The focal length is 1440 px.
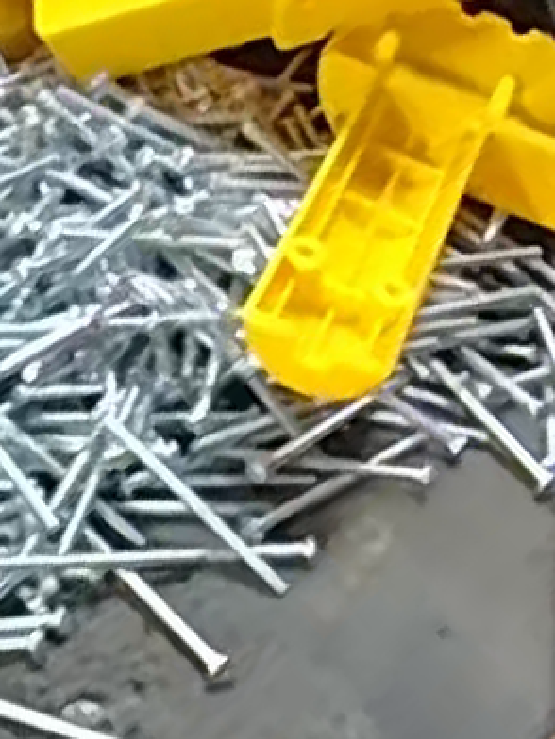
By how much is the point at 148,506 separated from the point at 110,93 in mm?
104

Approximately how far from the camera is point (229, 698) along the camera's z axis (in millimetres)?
300

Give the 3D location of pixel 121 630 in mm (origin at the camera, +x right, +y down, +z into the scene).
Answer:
(-33, 56, 311)

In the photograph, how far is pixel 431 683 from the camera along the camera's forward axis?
0.315 meters

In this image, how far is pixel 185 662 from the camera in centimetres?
30.4

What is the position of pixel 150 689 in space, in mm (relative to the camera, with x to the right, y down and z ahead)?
(-26, 65, 300)

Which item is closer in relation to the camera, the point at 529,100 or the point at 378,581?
the point at 378,581

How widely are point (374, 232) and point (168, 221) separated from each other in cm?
5.0

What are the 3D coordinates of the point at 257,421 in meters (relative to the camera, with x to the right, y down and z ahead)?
(-0.005, 0.012, 0.344)

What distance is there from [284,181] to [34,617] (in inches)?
5.05

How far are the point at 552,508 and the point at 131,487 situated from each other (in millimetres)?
100

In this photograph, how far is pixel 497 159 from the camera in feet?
1.232

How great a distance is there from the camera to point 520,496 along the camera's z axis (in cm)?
35.3

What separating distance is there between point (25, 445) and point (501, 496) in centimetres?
11.5

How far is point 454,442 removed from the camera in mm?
359

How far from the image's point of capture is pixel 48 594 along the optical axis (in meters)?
0.308

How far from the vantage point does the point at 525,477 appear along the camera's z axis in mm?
355

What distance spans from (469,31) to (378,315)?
123 millimetres

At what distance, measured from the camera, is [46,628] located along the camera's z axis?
303 mm
